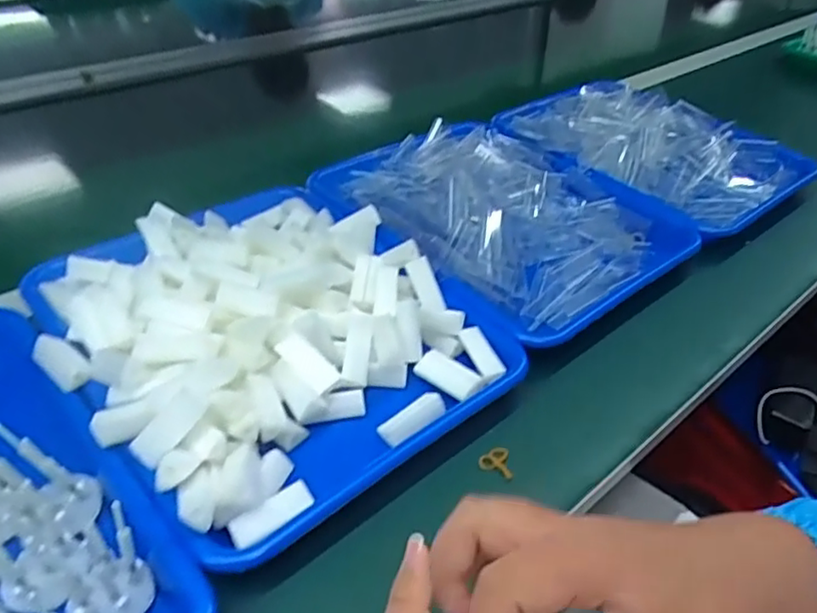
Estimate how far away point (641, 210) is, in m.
0.579
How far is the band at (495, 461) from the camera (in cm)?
41.3
